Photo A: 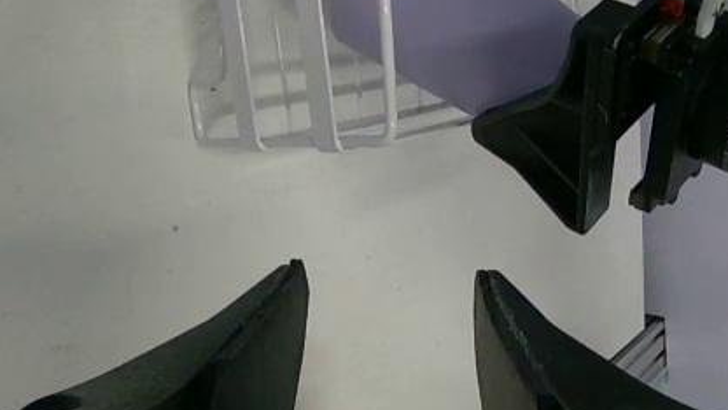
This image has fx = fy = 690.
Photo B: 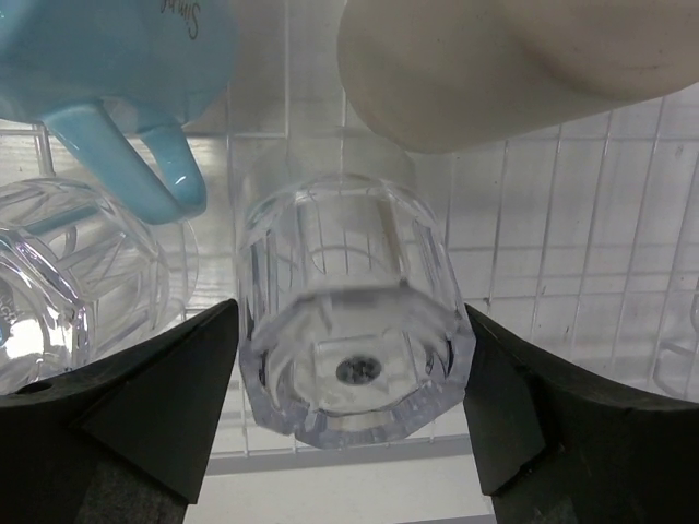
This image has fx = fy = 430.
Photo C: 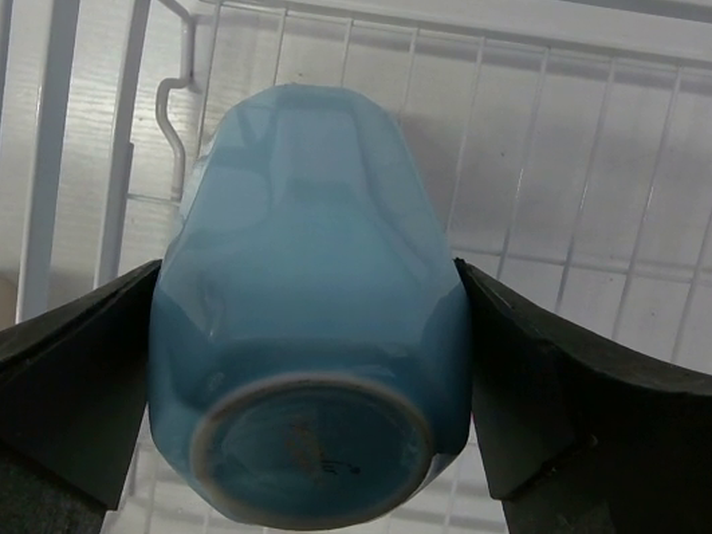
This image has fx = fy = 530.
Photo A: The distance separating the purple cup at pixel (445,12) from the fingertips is twenty-one centimetres.
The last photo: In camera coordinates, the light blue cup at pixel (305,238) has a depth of eleven centimetres.
